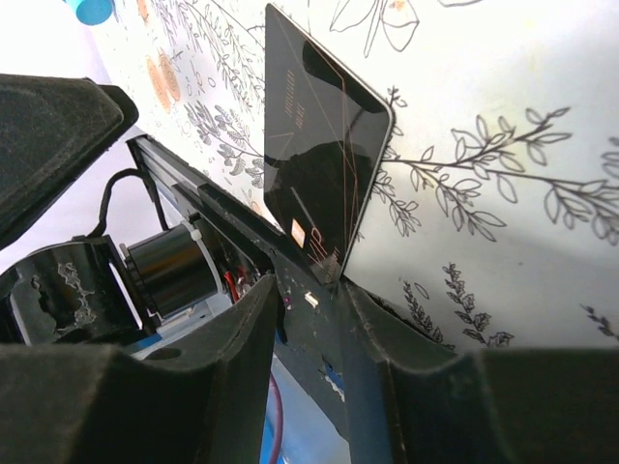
(1) Between the spot at column 358, row 211 and the spot at column 572, row 180, what's closest to the camera?
Solution: spot at column 572, row 180
(2) If I'm looking through this camera, how far away is the spot at column 280, row 46 (m)? Number only.
Solution: 0.107
(3) Is the spot at column 347, row 425 or the spot at column 296, row 369 the nearer one?
Solution: spot at column 347, row 425
(4) What distance separates the spot at column 426, row 103 from the camera (m)? Number only.
Solution: 0.072
(5) Tell me the distance from the viewpoint to the spot at column 439, row 62. (Unit: m) Number only.
Solution: 0.066
